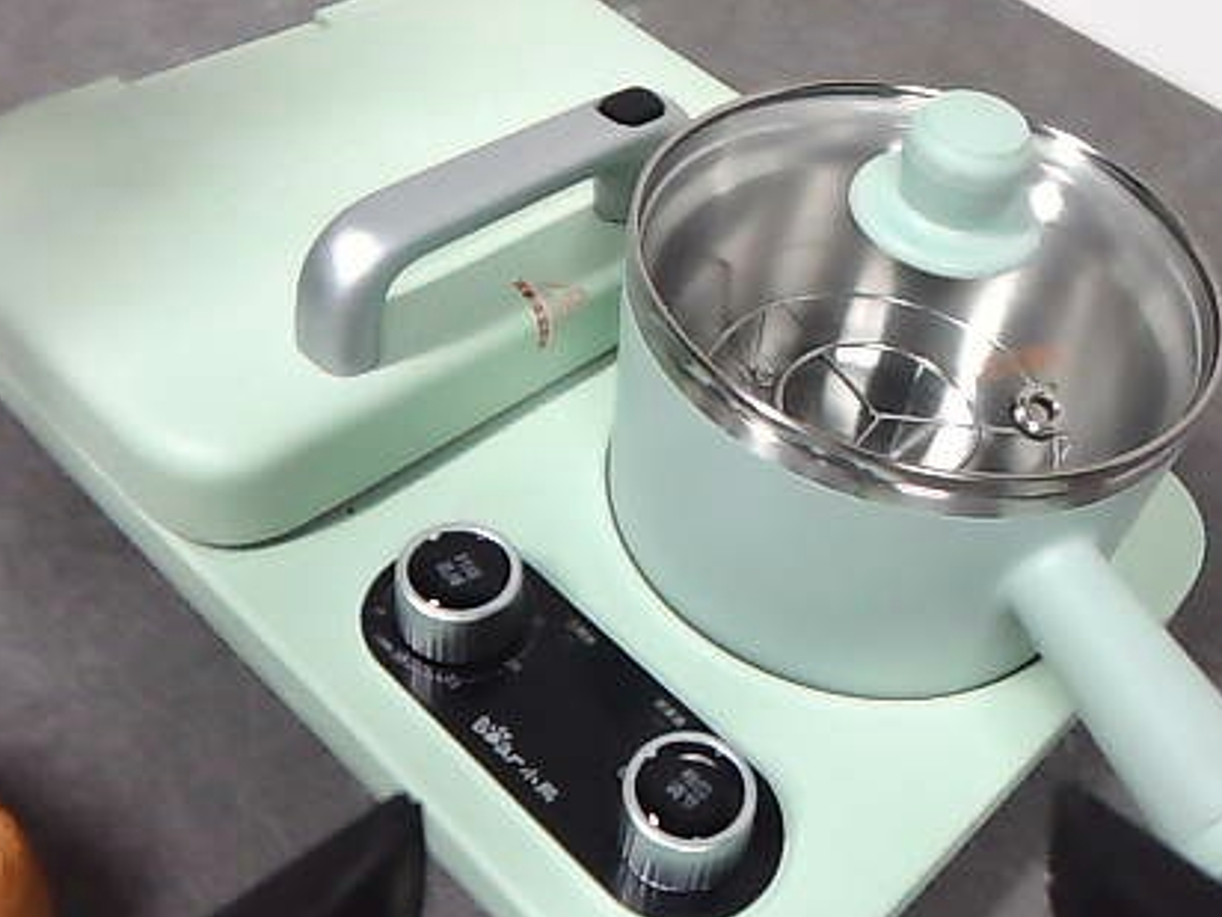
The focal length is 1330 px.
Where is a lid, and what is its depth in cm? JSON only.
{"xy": [938, 310], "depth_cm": 38.2}
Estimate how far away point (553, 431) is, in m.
0.411
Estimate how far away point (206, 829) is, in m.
0.370
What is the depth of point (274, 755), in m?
0.387
